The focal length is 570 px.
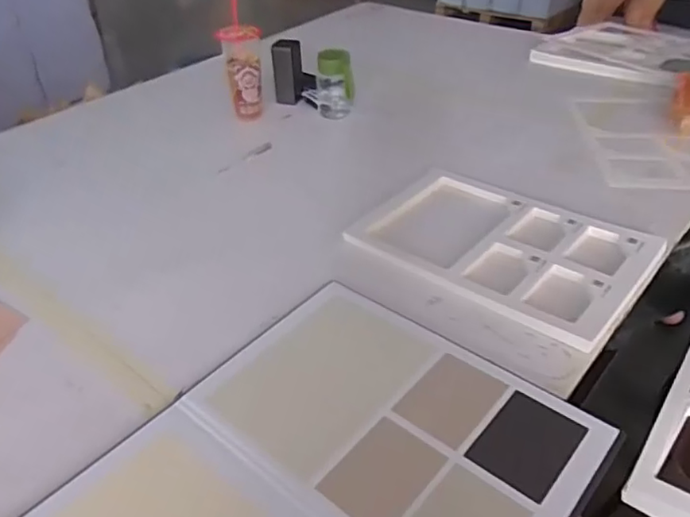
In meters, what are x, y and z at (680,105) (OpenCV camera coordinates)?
(0.624, -0.286, 1.106)

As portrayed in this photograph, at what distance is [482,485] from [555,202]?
528 mm

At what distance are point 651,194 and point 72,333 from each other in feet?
2.850

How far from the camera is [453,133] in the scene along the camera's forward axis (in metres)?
1.145

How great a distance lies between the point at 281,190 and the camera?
1.040 m

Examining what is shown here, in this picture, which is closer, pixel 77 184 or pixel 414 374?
pixel 414 374

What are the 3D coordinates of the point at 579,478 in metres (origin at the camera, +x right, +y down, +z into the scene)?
(0.218, 0.205, 0.534)

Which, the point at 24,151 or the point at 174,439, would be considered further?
the point at 24,151

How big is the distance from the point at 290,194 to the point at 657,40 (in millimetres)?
1002

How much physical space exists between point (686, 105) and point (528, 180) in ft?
1.223

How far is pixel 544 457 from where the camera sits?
65.8cm

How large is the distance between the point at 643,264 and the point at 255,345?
20.64 inches

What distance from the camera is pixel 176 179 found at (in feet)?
3.276

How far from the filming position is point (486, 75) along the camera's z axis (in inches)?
49.67

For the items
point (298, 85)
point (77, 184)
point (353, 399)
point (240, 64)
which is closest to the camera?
point (353, 399)

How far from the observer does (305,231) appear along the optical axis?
0.988 meters

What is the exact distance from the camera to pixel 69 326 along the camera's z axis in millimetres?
710

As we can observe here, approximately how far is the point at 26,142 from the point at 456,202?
81.0 cm

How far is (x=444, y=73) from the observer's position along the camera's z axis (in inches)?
50.87

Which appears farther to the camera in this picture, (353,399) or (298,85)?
(298,85)

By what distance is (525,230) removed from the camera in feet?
2.797

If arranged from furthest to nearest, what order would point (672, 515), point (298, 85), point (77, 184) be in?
point (298, 85) > point (77, 184) > point (672, 515)

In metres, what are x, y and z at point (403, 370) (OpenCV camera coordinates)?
(0.065, 0.125, 0.634)
